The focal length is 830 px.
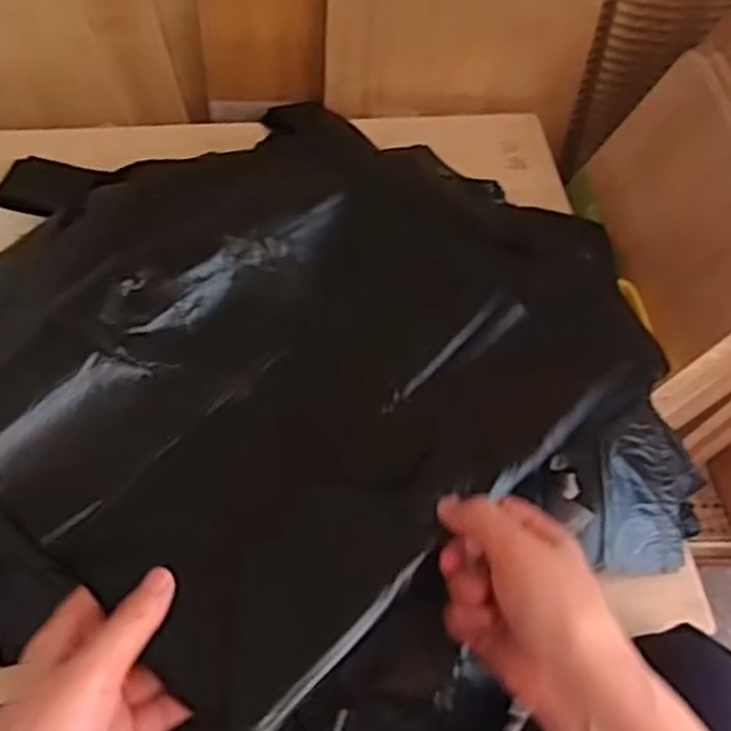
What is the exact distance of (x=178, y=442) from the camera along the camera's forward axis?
0.499 metres

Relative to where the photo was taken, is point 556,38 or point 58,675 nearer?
point 58,675

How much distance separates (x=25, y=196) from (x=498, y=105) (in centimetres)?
45.4

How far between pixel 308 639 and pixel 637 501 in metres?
0.249

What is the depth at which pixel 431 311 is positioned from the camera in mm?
576

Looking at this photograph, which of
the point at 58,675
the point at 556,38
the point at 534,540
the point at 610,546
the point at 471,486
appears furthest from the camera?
the point at 556,38

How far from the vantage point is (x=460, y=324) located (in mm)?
570

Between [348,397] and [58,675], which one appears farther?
[348,397]

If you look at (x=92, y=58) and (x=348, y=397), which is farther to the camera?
(x=92, y=58)

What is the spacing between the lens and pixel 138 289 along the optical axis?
545mm

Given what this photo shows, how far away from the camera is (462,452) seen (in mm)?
480

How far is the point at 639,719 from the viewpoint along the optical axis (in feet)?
1.160

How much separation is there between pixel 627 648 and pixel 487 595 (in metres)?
0.068

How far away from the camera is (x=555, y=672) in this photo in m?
0.373

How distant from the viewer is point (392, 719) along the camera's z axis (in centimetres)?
45.0

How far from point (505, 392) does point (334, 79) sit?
1.322 feet

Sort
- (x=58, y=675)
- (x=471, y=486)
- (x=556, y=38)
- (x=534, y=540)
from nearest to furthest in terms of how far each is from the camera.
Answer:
(x=58, y=675)
(x=534, y=540)
(x=471, y=486)
(x=556, y=38)

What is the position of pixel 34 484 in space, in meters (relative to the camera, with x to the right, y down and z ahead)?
(-0.188, 0.067, 0.477)

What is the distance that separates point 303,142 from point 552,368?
0.948 ft

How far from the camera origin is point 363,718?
1.485 ft

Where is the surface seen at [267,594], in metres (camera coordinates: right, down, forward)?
(-0.050, 0.117, 0.434)

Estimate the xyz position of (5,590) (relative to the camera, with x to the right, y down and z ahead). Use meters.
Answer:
(-0.202, 0.126, 0.475)

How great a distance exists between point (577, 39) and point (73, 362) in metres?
0.540
